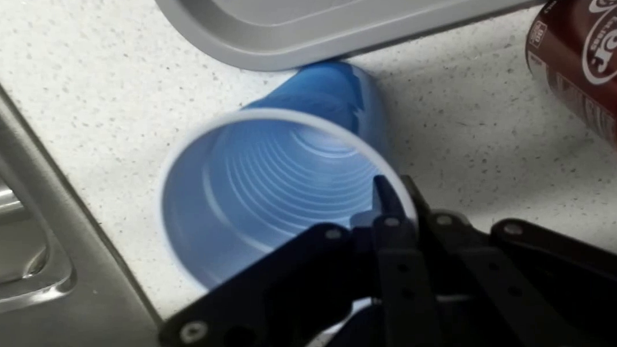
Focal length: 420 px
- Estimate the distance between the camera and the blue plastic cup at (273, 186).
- 0.204m
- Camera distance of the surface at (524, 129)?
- 0.241m
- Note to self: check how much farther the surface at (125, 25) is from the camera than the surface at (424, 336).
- 0.159m
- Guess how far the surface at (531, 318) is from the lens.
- 0.079m
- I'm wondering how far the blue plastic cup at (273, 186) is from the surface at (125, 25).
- 0.126m
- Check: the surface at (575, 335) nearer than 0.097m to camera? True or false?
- true
